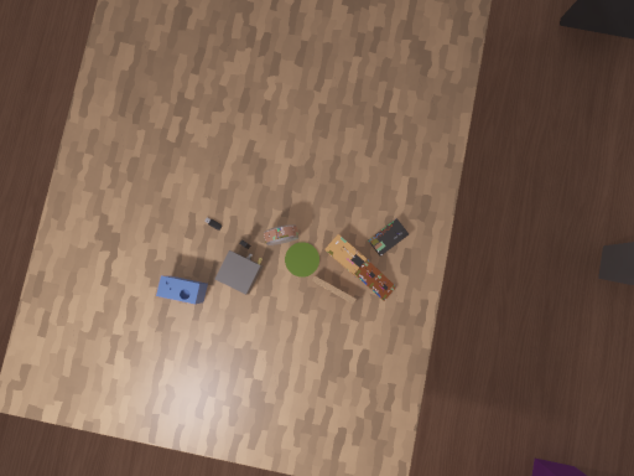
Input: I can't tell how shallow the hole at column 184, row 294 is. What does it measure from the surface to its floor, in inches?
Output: 0.7 inches.
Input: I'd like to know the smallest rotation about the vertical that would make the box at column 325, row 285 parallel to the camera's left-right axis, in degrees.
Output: 29 deg.
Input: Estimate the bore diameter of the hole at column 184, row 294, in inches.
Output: 1.0 inches.
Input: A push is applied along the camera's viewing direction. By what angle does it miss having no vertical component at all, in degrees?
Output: 84 deg.
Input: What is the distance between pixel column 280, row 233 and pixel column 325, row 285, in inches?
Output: 6.8 inches.
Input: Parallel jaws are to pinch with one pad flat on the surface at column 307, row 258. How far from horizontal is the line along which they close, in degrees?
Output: 90 deg.
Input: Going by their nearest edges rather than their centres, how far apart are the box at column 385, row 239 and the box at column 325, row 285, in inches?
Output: 4.9 inches.
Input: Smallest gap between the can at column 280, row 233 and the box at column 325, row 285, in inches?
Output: 4.0 inches.
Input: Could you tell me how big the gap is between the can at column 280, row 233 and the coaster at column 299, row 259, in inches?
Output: 0.4 inches.
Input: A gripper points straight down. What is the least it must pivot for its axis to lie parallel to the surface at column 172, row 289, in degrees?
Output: 89 deg.
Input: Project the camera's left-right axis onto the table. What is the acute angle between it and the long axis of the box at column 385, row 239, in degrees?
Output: 37 deg.
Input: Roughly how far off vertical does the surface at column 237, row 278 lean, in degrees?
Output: 90 deg.
